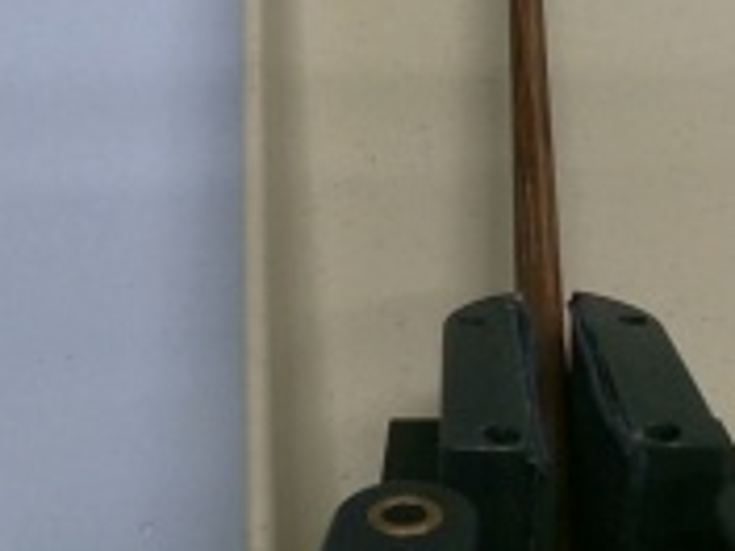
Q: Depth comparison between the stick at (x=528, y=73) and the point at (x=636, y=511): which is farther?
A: stick at (x=528, y=73)
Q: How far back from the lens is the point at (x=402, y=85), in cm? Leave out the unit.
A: 14.5
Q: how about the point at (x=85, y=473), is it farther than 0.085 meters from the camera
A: yes
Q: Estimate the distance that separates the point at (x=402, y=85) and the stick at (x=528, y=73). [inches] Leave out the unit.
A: 0.8
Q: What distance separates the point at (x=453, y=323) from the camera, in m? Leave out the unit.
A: 0.095
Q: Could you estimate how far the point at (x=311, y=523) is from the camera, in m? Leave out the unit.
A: 0.107
